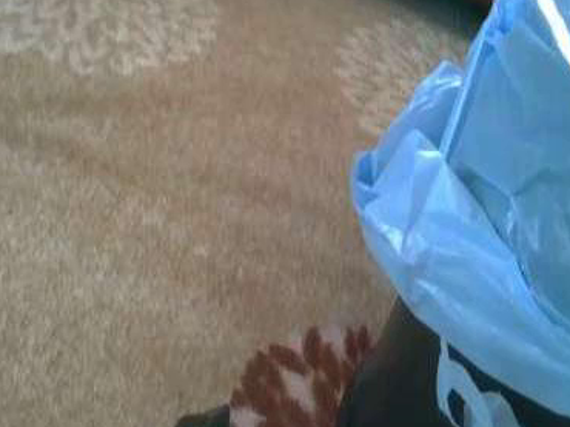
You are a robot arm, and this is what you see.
depth from camera for the spot at (279, 330)
In inches, please. Round it. Format: JSON
Answer:
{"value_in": 17}
Looking at this photo, what's the depth of the spot at (335, 147) in inches? Round it. Format: JSON
Answer:
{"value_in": 24}
Camera distance of the spot at (5, 210) in inches? Round it. Format: JSON
Answer:
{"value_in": 17}
How far is the spot at (279, 330) located from the spot at (39, 265) in inches? Round it. Format: JSON
Answer:
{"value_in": 7}
how far the spot at (335, 147) from the spot at (353, 373)
In inches, please. Round it. Format: JSON
Answer:
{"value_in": 10}
Guess how far the spot at (353, 373) is from the lens. In inches, please. Round it. Format: JSON
Answer:
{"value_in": 16}
How far away does the spot at (39, 265) sit from the point where this was shot in inches? Round it. Format: JSON
Answer:
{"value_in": 16}
When you look at this picture and think about how far things are from the camera, which would you say is nearer, the spot at (325, 171) or the spot at (48, 278)? Format: JSON
Answer:
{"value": "spot at (48, 278)"}
